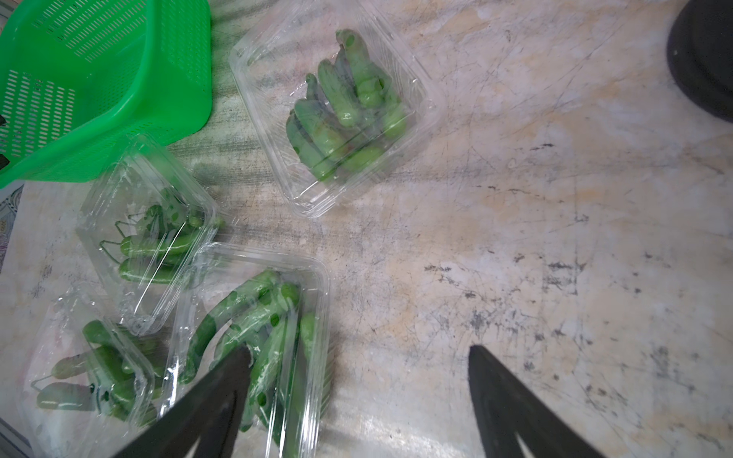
- the lids at (357, 52) in-plane TCP correction: left by 0.2 centimetres and up by 10.9 centimetres
- the lids at (357, 52) axial distance ahead of gripper: 19.5 centimetres
